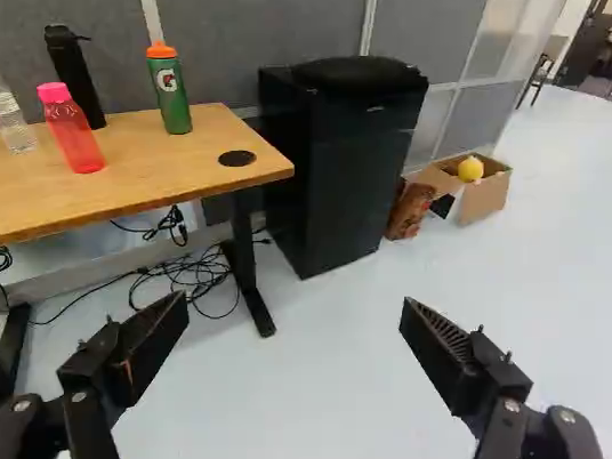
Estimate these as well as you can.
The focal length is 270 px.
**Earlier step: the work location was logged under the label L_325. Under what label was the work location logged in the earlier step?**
L_325

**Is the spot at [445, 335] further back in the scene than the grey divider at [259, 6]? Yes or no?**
no

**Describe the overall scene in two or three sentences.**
A wooden-topped desk holding several bottles stands against grey partition panels, with tangled black cables on the floor beneath it. Next to the desk is a black cabinet-like appliance, and further along are open cardboard boxes with a yellow round object. The floor is pale, and two black gripper fingers reach in from the bottom of the view.

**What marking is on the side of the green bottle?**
A white G with an orange lightning bolt

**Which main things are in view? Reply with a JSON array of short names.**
["wooden-topped desk", "green bottle", "pink bottle", "black bottle", "clear bottle", "black cabinet-like appliance", "cardboard boxes", "yellow round object", "black cables", "grey partition panels", "gripper fingers"]

